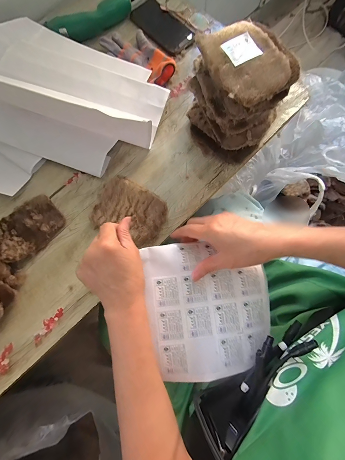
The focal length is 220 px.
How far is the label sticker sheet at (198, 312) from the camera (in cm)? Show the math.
Opposite edges: (204, 243), (204, 382)
Real size: about 20.1 cm
Apparent size = 382 - 243 = 139 px
Distance from the camera = focal length * real size / apparent size = 220 * 20.1 / 139 = 31.8 cm
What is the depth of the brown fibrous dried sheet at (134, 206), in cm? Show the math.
Opposite edges: (97, 195), (164, 224)
Real size: about 13.4 cm
Apparent size = sqrt((164 - 97)^2 + (224 - 195)^2) = 73 px
Distance from the camera = focal length * real size / apparent size = 220 * 13.4 / 73 = 40.4 cm
